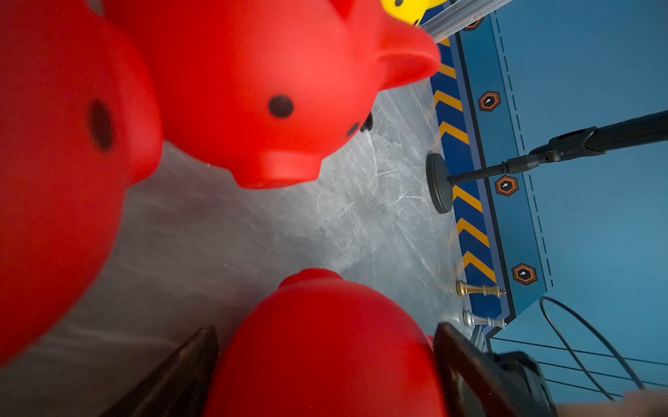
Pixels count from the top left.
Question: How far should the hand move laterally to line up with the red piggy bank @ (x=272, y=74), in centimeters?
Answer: That's 1.5 centimeters to the left.

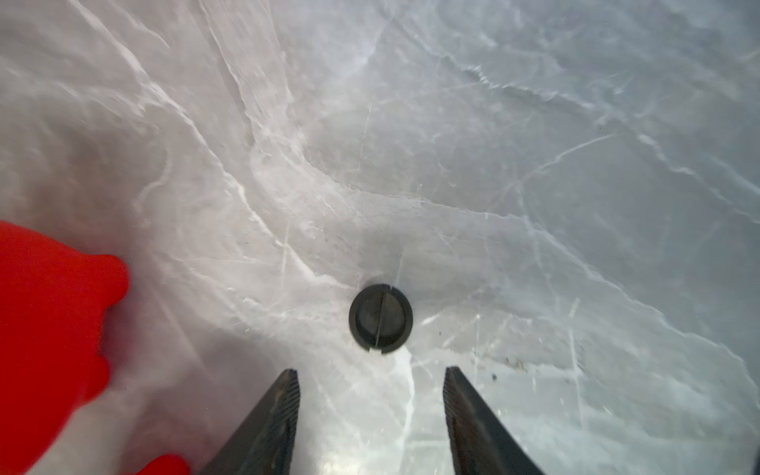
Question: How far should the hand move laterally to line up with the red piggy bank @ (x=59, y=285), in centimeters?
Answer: That's 13.7 centimeters to the left.

